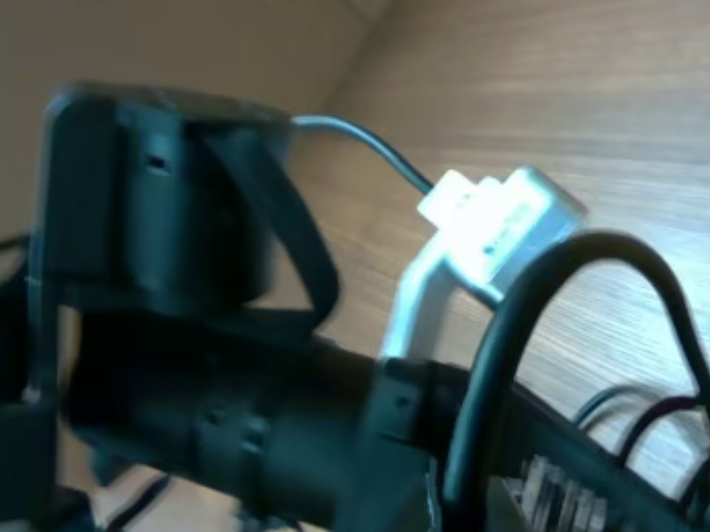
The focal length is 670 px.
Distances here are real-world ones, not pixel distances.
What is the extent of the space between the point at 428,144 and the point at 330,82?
0.277 m

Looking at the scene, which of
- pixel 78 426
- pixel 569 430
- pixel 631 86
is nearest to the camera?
pixel 569 430

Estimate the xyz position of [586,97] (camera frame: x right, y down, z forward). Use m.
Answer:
(0.170, -0.124, 0.468)

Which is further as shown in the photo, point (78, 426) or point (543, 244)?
point (78, 426)

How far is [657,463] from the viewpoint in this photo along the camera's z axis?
305 millimetres

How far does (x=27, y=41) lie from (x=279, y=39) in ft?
0.837

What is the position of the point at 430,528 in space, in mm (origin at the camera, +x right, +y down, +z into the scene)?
(9, 30, 75)

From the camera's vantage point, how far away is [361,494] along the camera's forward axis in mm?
166

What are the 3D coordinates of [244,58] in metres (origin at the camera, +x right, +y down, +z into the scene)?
(-0.123, -0.240, 0.793)

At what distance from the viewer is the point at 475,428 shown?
9.2cm

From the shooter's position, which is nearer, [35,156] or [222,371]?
[222,371]

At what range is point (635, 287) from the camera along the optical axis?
36.1 cm

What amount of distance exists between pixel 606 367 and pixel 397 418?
8.96 inches

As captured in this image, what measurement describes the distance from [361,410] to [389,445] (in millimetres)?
29

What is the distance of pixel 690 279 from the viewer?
334 mm

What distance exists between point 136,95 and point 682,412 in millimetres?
274

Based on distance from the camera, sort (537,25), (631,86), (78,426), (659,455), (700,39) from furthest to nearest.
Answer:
(537,25) > (631,86) > (700,39) > (659,455) > (78,426)

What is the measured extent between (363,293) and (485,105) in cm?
19.5

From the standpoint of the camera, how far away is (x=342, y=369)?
8.25 inches

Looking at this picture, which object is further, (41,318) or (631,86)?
(631,86)

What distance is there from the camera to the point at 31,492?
194 mm

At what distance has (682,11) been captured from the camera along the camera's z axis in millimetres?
429

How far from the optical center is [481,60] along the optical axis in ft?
1.984
